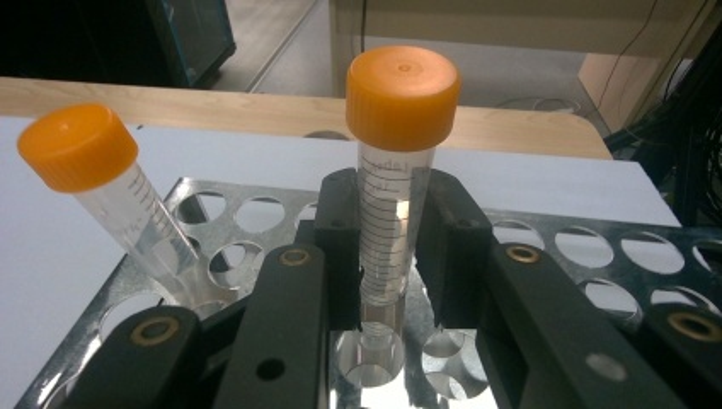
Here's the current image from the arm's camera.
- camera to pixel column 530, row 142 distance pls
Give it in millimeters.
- approx. 332 mm
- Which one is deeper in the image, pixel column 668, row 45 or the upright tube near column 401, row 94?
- pixel column 668, row 45
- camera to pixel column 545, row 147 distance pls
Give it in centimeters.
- approx. 32.7 cm
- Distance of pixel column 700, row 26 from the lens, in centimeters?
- approx. 113.4 cm
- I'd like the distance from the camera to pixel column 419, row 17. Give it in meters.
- approx. 1.292 m
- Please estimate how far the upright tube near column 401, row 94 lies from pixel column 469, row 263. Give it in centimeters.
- approx. 3.9 cm
